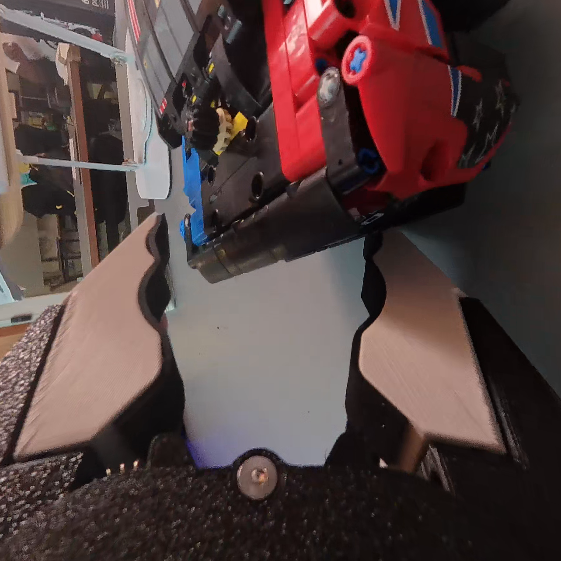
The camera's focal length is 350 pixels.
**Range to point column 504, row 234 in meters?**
About 0.110 m.

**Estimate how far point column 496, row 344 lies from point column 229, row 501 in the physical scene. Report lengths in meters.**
About 0.065 m.

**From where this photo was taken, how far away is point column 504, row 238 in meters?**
About 0.110 m.

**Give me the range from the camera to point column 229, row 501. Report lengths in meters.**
About 0.052 m.

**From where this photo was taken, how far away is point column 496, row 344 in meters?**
About 0.081 m.

